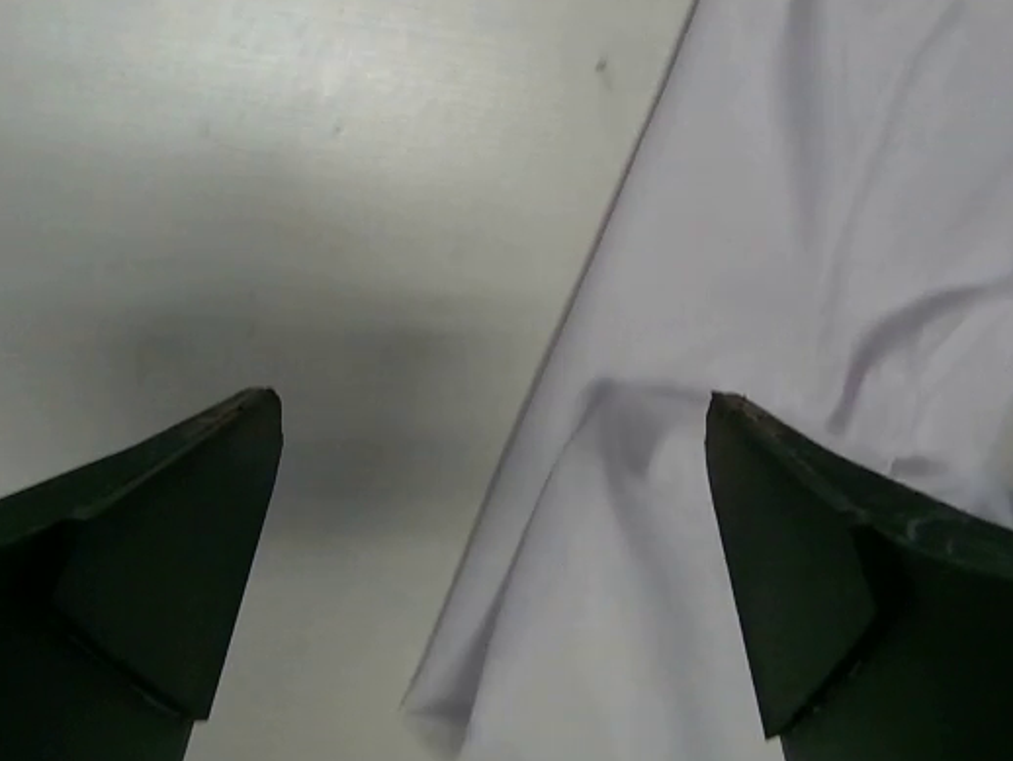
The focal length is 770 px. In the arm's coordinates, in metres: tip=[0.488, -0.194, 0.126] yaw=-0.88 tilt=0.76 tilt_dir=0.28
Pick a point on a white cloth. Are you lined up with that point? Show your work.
White cloth: at (880, 163)
Where the gripper would land if it went straight down: (384, 313)
Offset right in the picture ≈ 0.192 m
Offset up in the picture ≈ 0.047 m
Picture right, in the arm's axes = (cos(yaw), sin(yaw)) = (cos(-0.88), sin(-0.88)) = (0.637, -0.771)
Picture up, in the arm's axes = (-sin(yaw), cos(yaw)) = (0.771, 0.637)
Move = offset right × picture right + offset up × picture up = 0.192 × (0.637, -0.771) + 0.047 × (0.771, 0.637) = (0.159, -0.118) m
Goal = tip + move = (0.488, -0.194) + (0.159, -0.118) = (0.647, -0.312) m
Length of the move = √(0.159² + (-0.118)²) = 0.198 m
Lined up (within 0.02 m)? 0.198 ≥ 0.02, so no
